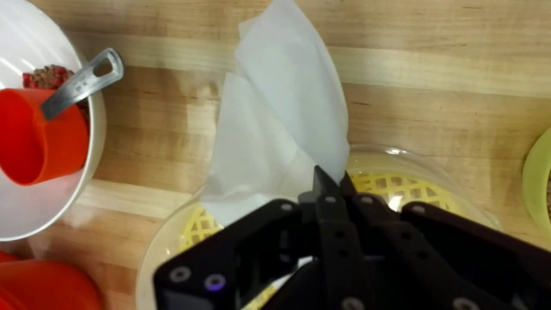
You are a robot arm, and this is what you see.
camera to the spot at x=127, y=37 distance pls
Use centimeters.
about 27 centimeters

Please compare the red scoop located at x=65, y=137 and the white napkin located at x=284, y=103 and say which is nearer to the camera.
the white napkin

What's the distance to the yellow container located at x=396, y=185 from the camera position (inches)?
about 9 inches

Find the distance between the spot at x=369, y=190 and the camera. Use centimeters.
about 24 centimeters

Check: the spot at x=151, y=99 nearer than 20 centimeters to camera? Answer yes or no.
no

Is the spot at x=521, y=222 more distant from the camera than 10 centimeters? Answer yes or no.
yes

